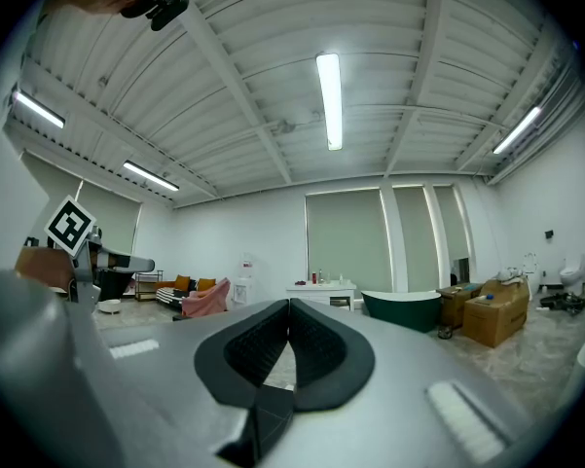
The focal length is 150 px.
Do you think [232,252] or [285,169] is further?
[232,252]

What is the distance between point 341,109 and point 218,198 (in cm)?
304.5

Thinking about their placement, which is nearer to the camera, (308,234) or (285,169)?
(285,169)

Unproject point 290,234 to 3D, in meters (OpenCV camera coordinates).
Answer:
(-0.037, 0.001, 2.725)

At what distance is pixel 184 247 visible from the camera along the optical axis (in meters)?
3.271

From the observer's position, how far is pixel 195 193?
3.312 metres

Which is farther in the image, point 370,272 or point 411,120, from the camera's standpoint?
point 370,272

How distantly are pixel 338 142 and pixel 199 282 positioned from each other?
3534 millimetres

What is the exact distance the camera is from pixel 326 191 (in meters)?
2.765

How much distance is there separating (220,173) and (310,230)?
2110 millimetres

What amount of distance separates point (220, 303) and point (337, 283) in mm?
1787

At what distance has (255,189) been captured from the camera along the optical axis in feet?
9.716

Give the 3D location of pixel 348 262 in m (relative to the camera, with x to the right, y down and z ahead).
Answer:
(0.971, 0.490, 2.419)

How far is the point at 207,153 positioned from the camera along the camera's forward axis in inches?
80.49

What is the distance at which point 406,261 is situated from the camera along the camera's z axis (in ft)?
7.069

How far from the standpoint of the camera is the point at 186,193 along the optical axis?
10.770 feet

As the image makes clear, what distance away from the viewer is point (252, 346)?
6.7cm

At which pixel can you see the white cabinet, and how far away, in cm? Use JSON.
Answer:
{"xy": [322, 294], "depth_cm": 190.0}
